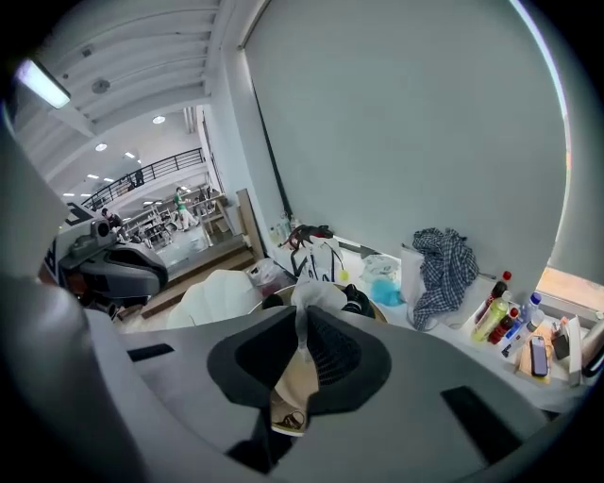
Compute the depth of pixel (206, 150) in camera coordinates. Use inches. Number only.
190.8
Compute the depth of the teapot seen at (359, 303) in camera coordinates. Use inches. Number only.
13.0
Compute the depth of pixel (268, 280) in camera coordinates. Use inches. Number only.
44.5
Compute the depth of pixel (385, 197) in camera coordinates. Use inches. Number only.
22.2
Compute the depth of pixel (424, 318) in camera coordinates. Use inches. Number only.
14.3
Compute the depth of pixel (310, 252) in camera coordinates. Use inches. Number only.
34.8
